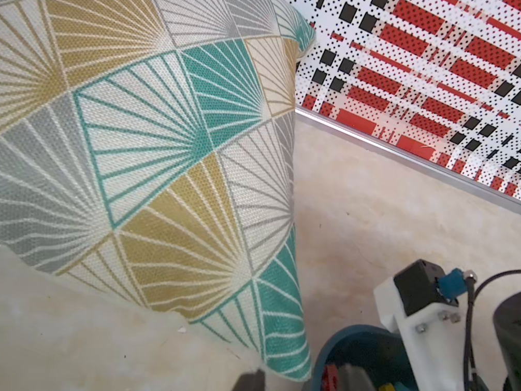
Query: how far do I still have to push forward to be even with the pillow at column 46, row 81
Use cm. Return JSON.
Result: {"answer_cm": 13.1}
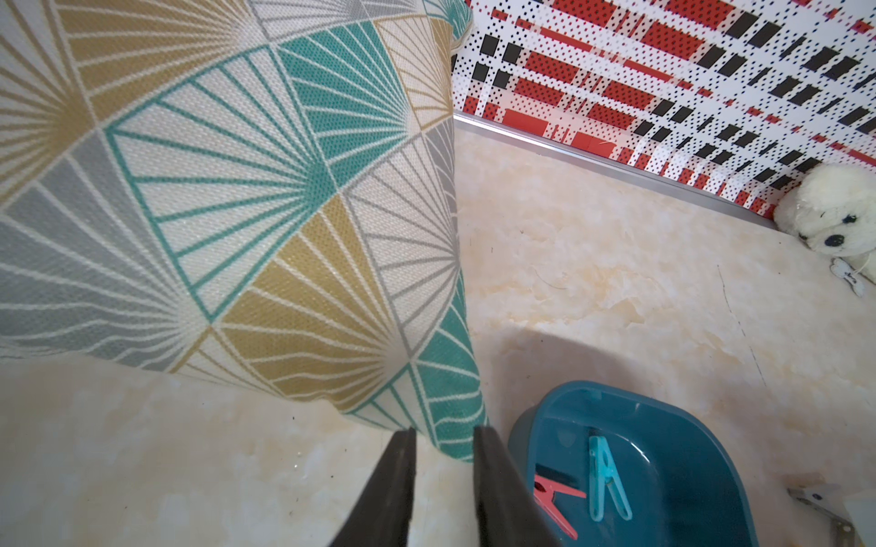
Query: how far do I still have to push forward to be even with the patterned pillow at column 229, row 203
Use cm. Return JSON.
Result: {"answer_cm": 5.5}
